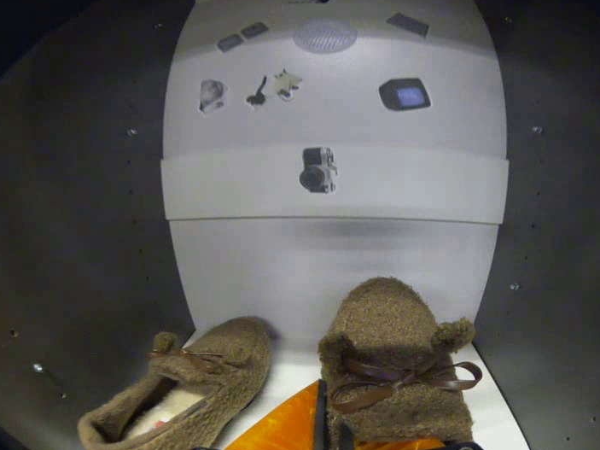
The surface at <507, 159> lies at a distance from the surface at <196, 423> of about 34.4 centimeters.
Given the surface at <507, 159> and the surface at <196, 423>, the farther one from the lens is the surface at <507, 159>.
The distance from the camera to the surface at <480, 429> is 12.6 centimeters.
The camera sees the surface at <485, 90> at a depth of 19.8 centimeters.
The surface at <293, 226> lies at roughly 25.1 centimeters from the camera.
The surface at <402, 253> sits 24.0 centimeters from the camera.
